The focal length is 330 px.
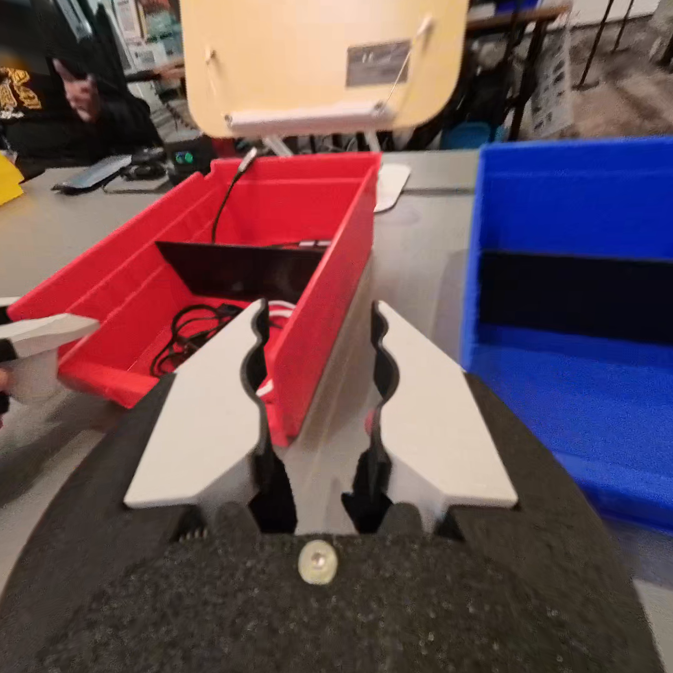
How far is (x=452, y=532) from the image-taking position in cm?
6.2

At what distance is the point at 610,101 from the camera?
260.2cm

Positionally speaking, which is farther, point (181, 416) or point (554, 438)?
point (554, 438)

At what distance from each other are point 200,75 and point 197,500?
539 mm

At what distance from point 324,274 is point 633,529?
0.740 ft

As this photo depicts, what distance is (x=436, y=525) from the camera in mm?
66

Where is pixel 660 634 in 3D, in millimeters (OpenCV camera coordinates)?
(146, 135, 155)

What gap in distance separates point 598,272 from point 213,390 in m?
0.26

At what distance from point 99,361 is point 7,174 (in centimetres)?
84.3

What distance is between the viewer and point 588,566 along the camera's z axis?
54mm

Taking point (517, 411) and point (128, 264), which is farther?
point (128, 264)

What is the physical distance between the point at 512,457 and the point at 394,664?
1.77 inches

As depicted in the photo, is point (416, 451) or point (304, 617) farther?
point (416, 451)

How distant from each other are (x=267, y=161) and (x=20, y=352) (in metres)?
0.30

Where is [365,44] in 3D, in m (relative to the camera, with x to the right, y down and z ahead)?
(0.031, -0.322, 0.363)

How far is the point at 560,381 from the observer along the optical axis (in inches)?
9.75

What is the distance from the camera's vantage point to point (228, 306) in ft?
1.13

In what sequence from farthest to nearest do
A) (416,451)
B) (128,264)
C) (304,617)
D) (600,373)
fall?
(128,264), (600,373), (416,451), (304,617)

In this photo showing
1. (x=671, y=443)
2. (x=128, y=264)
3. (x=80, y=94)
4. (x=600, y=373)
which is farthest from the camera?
(x=80, y=94)

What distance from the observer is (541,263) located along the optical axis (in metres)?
0.24

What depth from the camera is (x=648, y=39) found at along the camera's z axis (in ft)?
12.36

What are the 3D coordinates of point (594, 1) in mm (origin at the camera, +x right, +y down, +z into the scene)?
(3304, -4308, 4360)

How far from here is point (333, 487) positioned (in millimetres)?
215
